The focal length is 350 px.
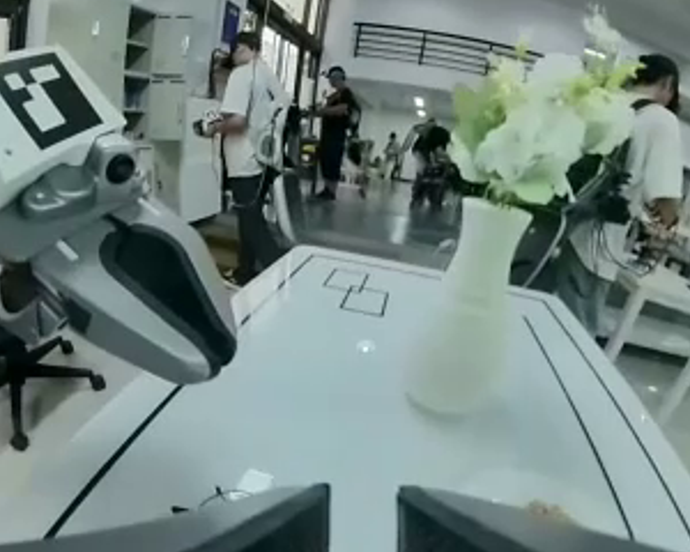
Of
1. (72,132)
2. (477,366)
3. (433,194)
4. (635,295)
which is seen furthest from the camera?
(433,194)

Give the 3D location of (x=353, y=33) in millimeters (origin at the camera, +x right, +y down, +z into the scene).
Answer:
(73, -3575, 4621)

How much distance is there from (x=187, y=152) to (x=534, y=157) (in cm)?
292.0

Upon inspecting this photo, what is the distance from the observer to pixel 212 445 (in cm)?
26.6

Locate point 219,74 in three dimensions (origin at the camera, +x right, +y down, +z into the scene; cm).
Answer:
(-121.9, -196.1, 308.9)

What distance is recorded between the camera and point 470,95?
0.716 ft

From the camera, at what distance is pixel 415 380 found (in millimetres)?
328

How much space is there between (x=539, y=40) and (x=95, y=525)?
589.7 centimetres

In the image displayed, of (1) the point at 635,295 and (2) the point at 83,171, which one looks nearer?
(2) the point at 83,171

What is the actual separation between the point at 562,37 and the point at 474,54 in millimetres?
1271

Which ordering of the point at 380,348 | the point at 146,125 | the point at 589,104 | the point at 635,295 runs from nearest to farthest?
the point at 589,104, the point at 380,348, the point at 635,295, the point at 146,125

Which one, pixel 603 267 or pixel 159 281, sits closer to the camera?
pixel 159 281

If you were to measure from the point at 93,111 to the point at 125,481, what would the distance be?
0.831 ft

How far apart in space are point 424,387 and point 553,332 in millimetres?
360

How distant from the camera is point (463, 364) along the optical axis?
0.945 ft

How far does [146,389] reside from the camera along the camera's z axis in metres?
0.31

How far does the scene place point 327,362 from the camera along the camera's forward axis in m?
0.40

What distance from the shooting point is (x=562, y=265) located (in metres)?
1.07

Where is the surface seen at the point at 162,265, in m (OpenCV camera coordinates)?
(-0.113, -0.008, 0.203)

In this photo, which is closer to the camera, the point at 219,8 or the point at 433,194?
the point at 219,8

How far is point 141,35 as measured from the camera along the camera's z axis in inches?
80.28

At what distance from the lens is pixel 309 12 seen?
460.5 centimetres

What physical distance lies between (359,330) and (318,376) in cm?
12.2
